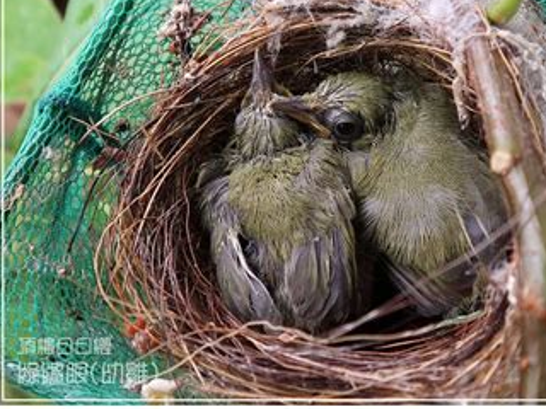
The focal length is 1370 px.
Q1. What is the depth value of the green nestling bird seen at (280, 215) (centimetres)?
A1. The green nestling bird seen at (280, 215) sits 30.7 centimetres from the camera.

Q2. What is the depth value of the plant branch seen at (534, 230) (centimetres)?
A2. The plant branch seen at (534, 230) sits 24.4 centimetres from the camera.

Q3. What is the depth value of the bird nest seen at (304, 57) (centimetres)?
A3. The bird nest seen at (304, 57) sits 32.4 centimetres from the camera.

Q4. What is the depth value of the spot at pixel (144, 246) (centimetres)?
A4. The spot at pixel (144, 246) sits 30.7 centimetres from the camera.

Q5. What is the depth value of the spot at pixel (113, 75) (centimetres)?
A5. The spot at pixel (113, 75) sits 30.5 centimetres from the camera.

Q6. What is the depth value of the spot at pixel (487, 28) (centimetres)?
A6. The spot at pixel (487, 28) sits 27.6 centimetres from the camera.

